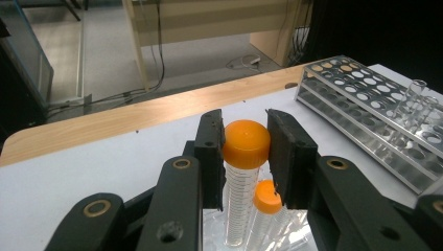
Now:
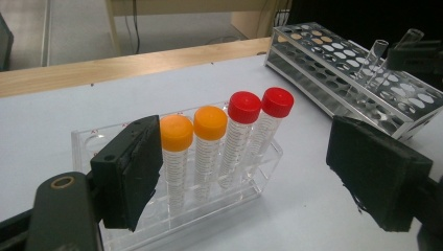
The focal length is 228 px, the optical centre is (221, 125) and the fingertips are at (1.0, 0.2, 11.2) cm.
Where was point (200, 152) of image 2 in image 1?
[257, 224]
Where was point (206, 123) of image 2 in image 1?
[264, 198]
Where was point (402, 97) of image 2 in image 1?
out of view
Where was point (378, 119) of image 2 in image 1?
[423, 160]
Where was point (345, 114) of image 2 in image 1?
[383, 151]
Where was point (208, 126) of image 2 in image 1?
[265, 201]
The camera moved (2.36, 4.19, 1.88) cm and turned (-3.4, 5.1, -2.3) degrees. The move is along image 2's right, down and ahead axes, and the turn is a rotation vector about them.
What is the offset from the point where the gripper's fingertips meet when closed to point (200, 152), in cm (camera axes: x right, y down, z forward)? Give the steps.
Match in image 1: (257, 224)
Lens distortion: small
Corrected for the turn = (257, 224) rotated by (3.4, -5.1, 2.3) degrees = (232, 208)
Parallax in y = 208 − 152 = 56 px
Pixels from centre = 208 − 125 = 83 px
Depth = (focal length × move down − pixels from centre × move ahead) / parallax = (228 × 4.19 − 83 × 1.88) / 56 = (955.32 − 156.04) / 56 = 799.28 / 56 = 14.3 cm
Right of the camera = (x − centre x) × depth / focal length = (200 − 221) × 14.3 / 228 = -1.3 cm
Down from the camera = (y − centre y) × depth / focal length = (152 − 125) × 14.3 / 228 = 1.7 cm
Offset = (right, down, depth) − fingertips = (-1.3, 1.7, 14.3) − (1.0, 0.2, 11.2) = (-2.3, 1.5, 3.1) cm
If I closed now, would that point be between the fingertips? no
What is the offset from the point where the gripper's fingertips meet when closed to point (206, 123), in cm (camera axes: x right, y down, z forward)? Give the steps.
Match in image 1: (264, 198)
Lens distortion: small
Corrected for the turn = (264, 198) rotated by (3.4, -5.1, 2.3) degrees = (240, 184)
Parallax in y = 184 − 123 = 61 px
Pixels from centre = 184 − 125 = 59 px
Depth = (focal length × move down − pixels from centre × move ahead) / parallax = (228 × 4.19 − 59 × 1.88) / 61 = (955.32 − 110.92) / 61 = 844.4 / 61 = 13.8 cm
Right of the camera = (x − centre x) × depth / focal length = (206 − 221) × 13.8 / 228 = -0.9 cm
Down from the camera = (y − centre y) × depth / focal length = (123 − 125) × 13.8 / 228 = -0.1 cm
Offset = (right, down, depth) − fingertips = (-0.9, -0.1, 13.8) − (1.0, 0.2, 11.2) = (-1.9, -0.3, 2.6) cm
If I closed now, would that point be between the fingertips? no
